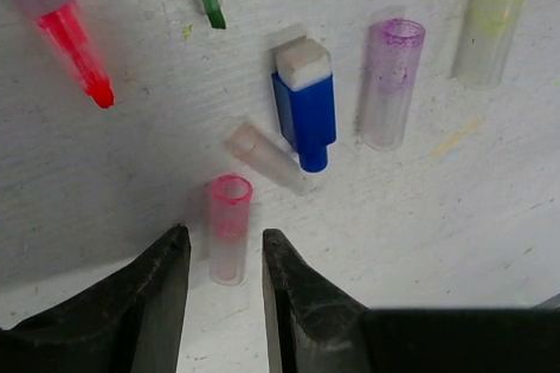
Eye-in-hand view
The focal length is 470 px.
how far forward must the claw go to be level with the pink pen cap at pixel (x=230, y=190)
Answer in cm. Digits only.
0.9
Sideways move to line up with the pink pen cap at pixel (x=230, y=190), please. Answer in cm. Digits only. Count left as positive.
-0.2
